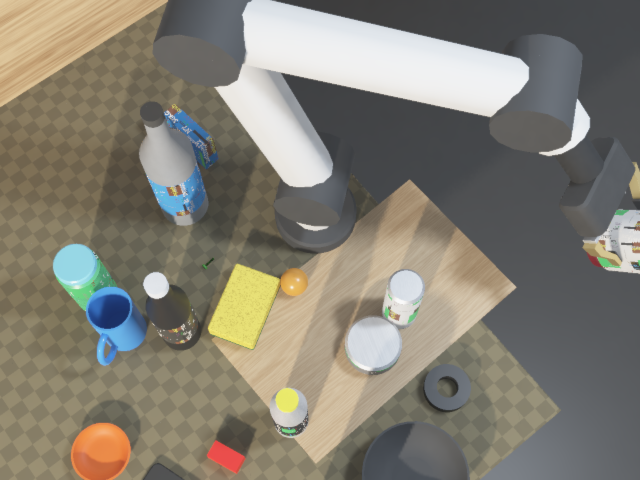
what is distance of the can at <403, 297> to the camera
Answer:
4.1 feet
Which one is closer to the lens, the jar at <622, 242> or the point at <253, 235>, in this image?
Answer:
the jar at <622, 242>
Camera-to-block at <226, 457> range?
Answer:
4.2 feet
